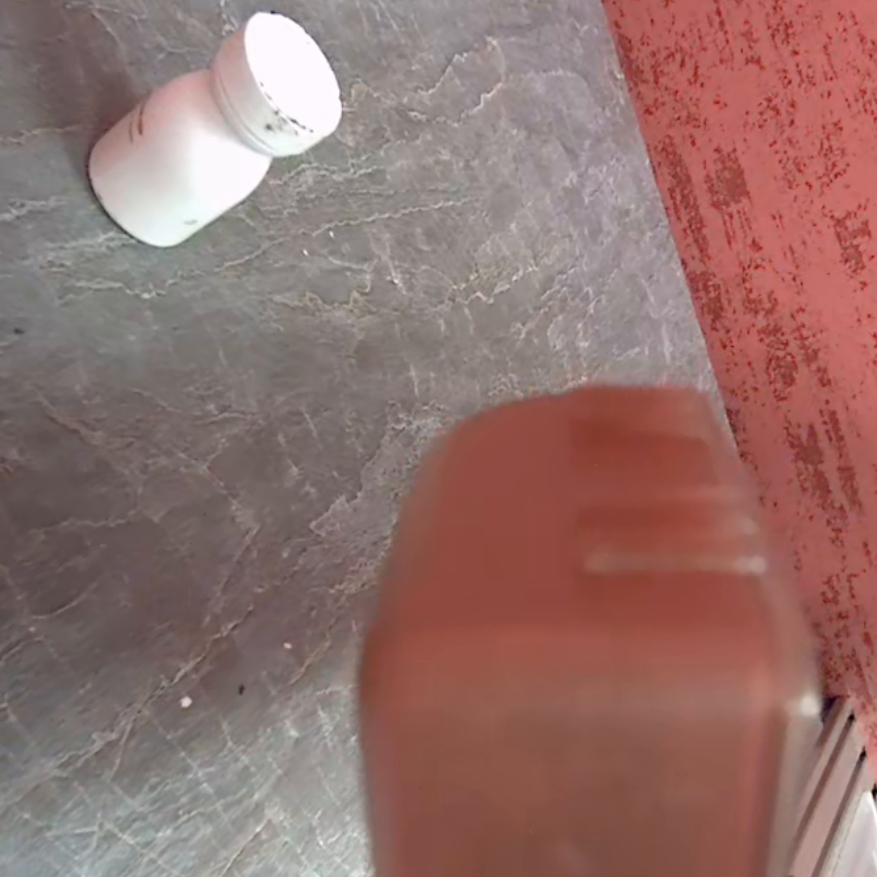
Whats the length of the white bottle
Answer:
76 mm
